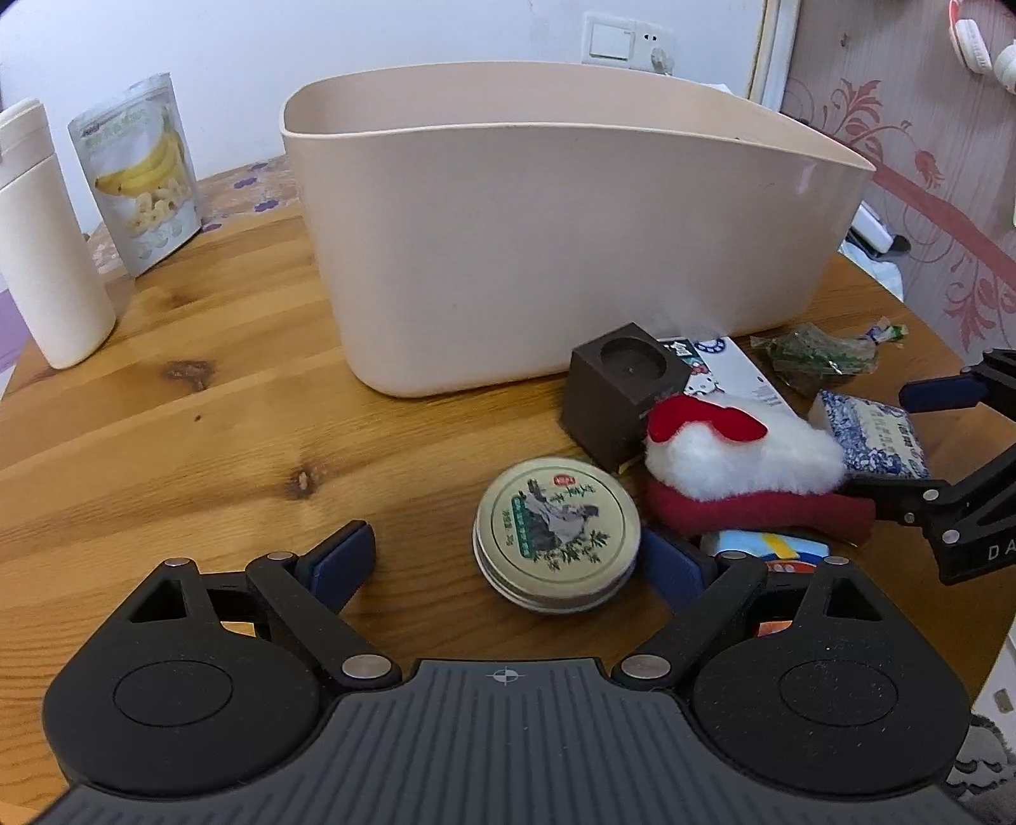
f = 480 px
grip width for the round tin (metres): 0.050
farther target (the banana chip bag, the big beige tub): banana chip bag
